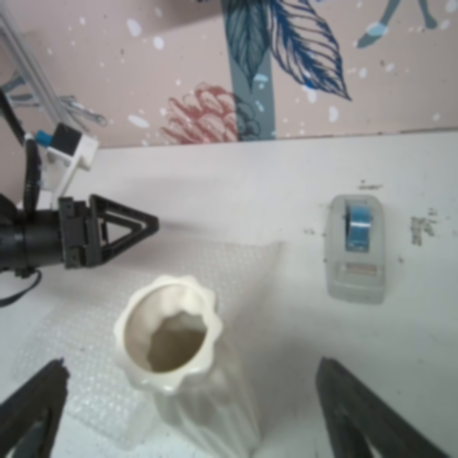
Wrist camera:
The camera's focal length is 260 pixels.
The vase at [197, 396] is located 2.8 centimetres from the end effector's fingertips.
